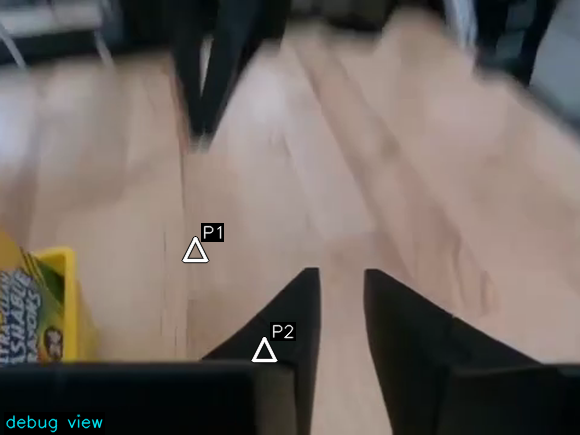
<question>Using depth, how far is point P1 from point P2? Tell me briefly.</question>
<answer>21.7 cm</answer>
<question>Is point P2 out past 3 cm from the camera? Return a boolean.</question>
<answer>true</answer>
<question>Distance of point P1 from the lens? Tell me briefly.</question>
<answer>Approximately 27.2 cm.</answer>
